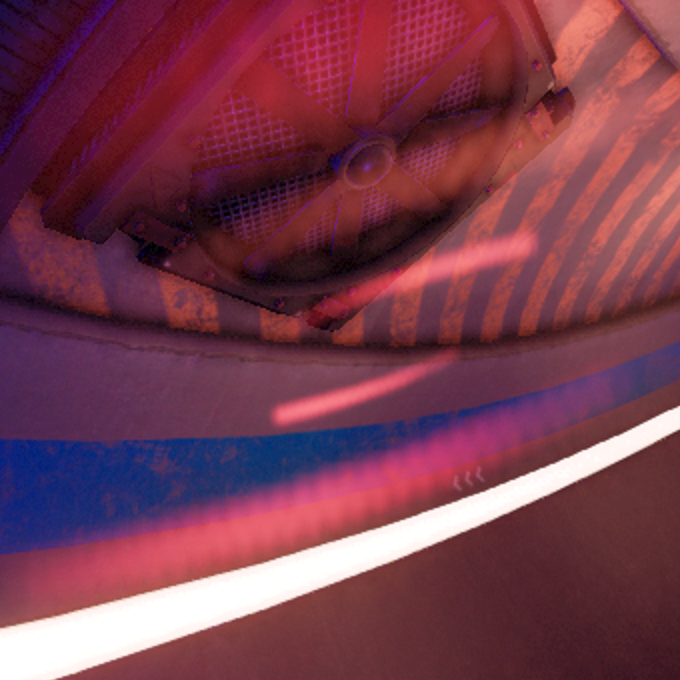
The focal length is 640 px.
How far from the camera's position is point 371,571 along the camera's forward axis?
1408 centimetres

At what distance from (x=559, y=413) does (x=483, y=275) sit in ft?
25.1

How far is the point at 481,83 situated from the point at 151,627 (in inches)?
395

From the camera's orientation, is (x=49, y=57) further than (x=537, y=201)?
No

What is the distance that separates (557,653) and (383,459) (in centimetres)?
648

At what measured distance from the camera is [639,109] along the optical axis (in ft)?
40.9

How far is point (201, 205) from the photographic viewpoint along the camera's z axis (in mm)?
8293

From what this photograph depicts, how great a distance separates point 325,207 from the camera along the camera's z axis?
9.27m

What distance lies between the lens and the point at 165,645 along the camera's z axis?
1020 centimetres

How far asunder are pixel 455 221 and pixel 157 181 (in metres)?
5.30

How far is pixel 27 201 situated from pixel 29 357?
78.1 inches

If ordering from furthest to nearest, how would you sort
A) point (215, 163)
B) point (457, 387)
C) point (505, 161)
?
point (457, 387) → point (505, 161) → point (215, 163)

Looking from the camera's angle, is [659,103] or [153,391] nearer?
[153,391]

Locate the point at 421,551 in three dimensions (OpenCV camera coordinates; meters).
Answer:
(2.01, 5.11, 15.37)

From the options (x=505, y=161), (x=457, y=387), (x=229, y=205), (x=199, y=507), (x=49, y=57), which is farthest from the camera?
(x=457, y=387)

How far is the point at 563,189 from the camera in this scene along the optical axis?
550 inches

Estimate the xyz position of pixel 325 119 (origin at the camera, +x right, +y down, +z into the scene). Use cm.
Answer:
(-15, -272, 792)

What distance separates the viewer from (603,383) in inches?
860

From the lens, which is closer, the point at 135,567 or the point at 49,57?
the point at 49,57

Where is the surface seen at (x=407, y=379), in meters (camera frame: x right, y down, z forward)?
(1.64, 0.93, 15.06)

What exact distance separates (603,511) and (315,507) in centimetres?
1092

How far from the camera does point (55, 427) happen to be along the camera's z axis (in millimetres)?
9273

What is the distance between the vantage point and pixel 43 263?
853 centimetres
